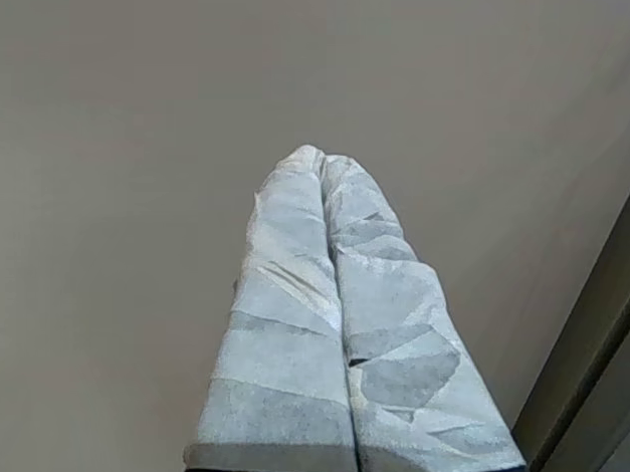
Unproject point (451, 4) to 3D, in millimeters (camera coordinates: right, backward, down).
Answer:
(65, -316, -112)

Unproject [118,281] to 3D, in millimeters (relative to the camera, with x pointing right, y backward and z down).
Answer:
(-109, -352, 25)

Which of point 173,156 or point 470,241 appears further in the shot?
point 470,241

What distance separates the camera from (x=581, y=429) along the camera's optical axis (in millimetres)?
728

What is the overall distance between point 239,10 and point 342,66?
2.50 inches

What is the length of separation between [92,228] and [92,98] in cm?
7.5

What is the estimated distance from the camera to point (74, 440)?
17.26 inches

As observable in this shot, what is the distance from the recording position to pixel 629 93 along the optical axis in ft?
1.418

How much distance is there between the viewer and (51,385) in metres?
0.387

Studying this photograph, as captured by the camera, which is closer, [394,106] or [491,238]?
[394,106]

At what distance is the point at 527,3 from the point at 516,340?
39.0cm

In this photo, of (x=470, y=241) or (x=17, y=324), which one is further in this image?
(x=470, y=241)

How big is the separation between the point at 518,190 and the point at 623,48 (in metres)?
0.110

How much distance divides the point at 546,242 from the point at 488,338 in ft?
0.407

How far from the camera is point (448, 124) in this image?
1.231 feet

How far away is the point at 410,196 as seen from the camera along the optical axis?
1.336ft

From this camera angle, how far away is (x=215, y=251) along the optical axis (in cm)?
36.9

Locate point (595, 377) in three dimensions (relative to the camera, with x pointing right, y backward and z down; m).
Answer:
(0.278, -0.680, 0.141)

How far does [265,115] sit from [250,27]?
49mm

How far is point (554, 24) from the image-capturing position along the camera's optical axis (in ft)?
1.163

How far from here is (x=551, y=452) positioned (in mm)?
788
